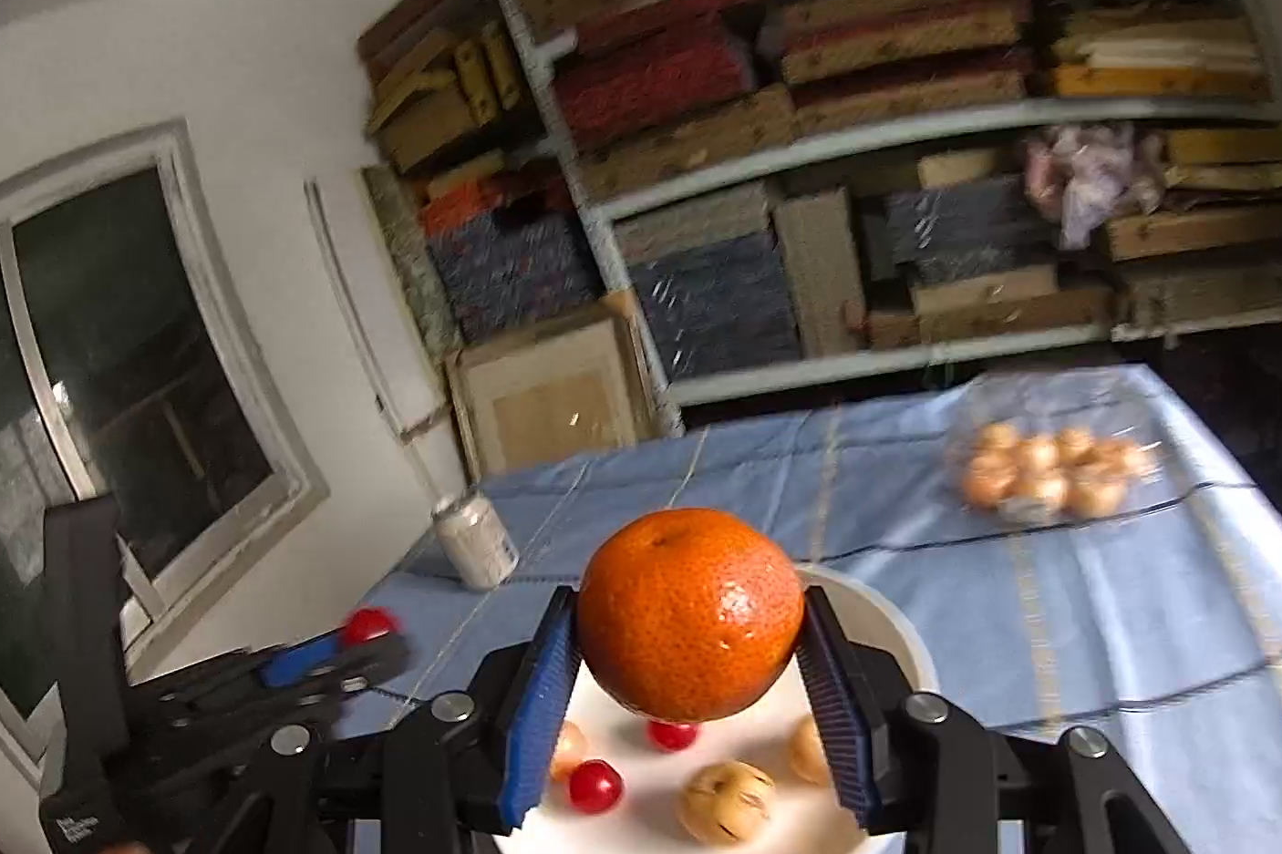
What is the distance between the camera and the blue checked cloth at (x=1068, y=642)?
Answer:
around 10.3 inches
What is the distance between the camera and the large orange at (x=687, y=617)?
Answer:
around 3.8 inches
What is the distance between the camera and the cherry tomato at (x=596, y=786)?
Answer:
around 10.2 inches
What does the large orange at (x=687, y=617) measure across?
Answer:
around 1.7 inches
